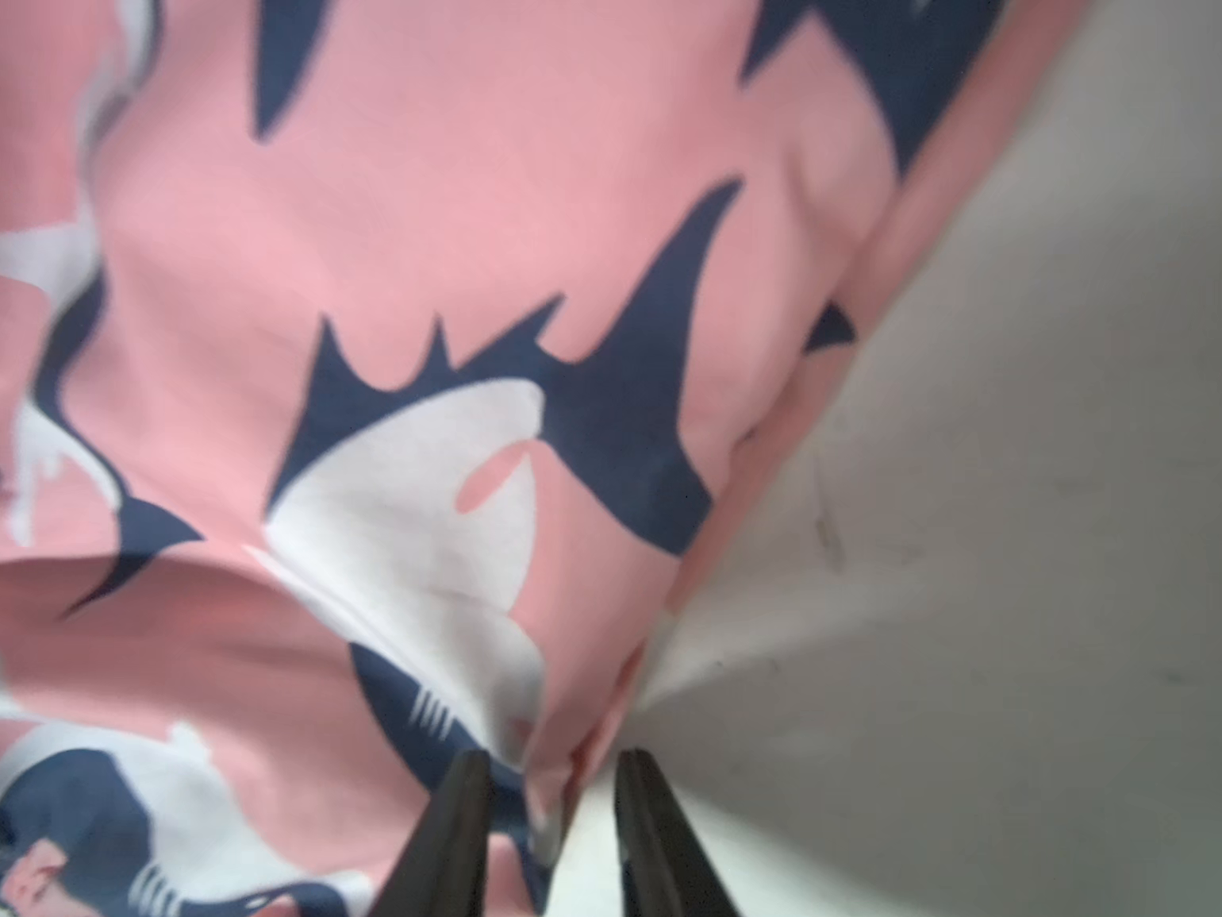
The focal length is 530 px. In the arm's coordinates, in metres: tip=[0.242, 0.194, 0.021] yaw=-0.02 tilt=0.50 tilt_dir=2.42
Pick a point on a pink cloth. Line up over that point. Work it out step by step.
Pink cloth: pixel (374, 312)
Going straight down, the gripper lands at: (554, 768)
Gap right in the picture: about -0.031 m
Gap up in the picture: about 0.075 m
Picture right, in the arm's axes = (cos(yaw), sin(yaw)) = (cos(-0.02), sin(-0.02)) = (1.000, -0.020)
Picture up, in the arm's axes = (-sin(yaw), cos(yaw)) = (0.020, 1.000)
Move = gap right * picture right + gap up * picture up = -0.031 * (1.000, -0.020) + 0.075 * (0.020, 1.000) = (-0.029, 0.076) m
Goal = tip + move = (0.242, 0.194) + (-0.029, 0.076) = (0.213, 0.270) m
Distance to move = sqrt((-0.029)^2 + 0.076^2) = 0.081 m
Lined up before moving (within 0.02 m)? 0.081 >= 0.02, so no
